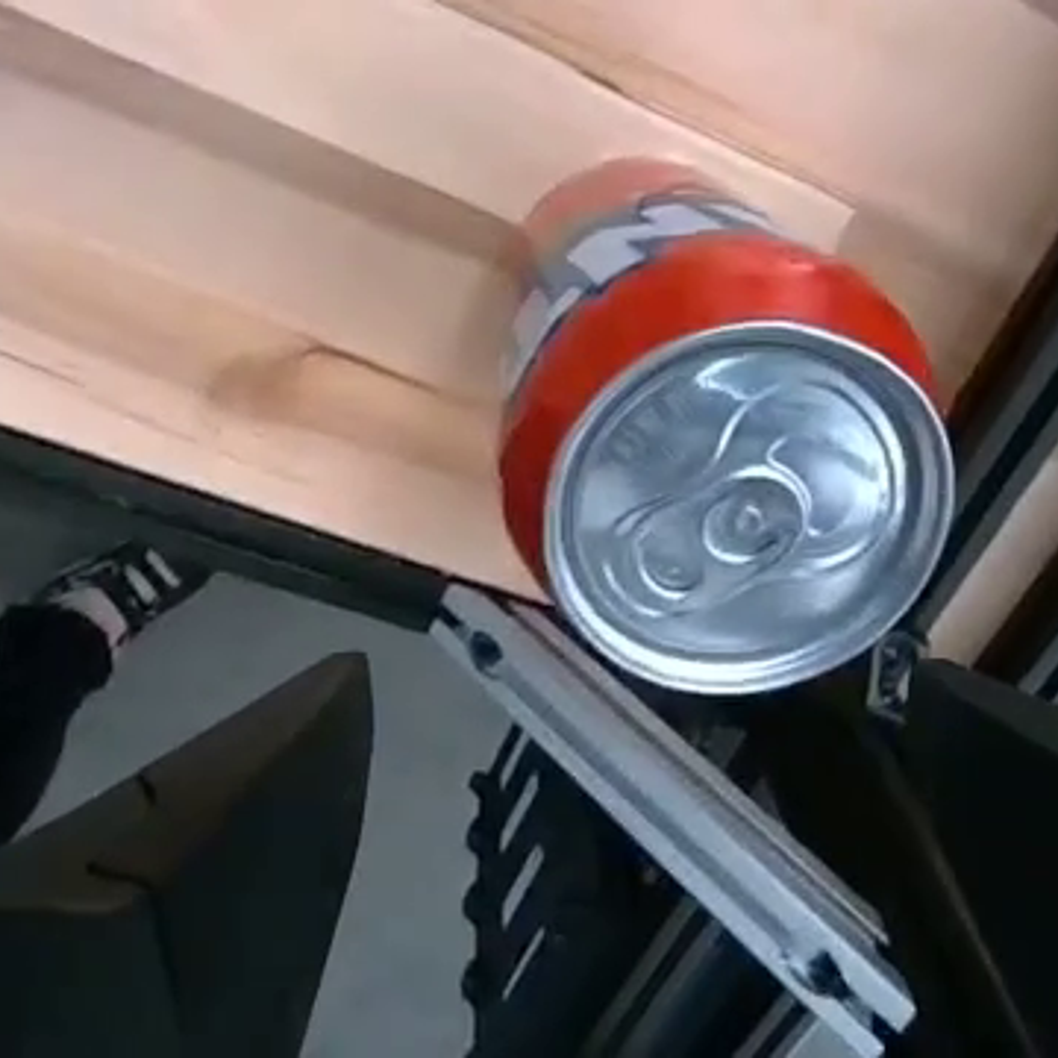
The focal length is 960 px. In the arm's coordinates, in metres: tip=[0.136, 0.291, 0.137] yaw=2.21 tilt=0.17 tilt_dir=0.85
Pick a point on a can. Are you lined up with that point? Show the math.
Can: at (727, 459)
Going straight down, the gripper lands at: (647, 591)
Error right in the picture: about 0.009 m
Error up in the picture: about 0.018 m
Picture right, in the arm's axes = (cos(yaw), sin(yaw)) = (cos(2.21), sin(2.21)) = (-0.597, 0.803)
Picture up, in the arm's axes = (-sin(yaw), cos(yaw)) = (-0.803, -0.597)
Move = error right * picture right + error up * picture up = 0.009 * (-0.597, 0.803) + 0.018 * (-0.803, -0.597) = (-0.020, -0.004) m
Goal = tip + move = (0.136, 0.291) + (-0.020, -0.004) = (0.116, 0.287) m
Distance to move = sqrt((-0.020)^2 + (-0.004)^2) = 0.02040 m
Lined up (within 0.02 m)? 0.02040 >= 0.02, so no
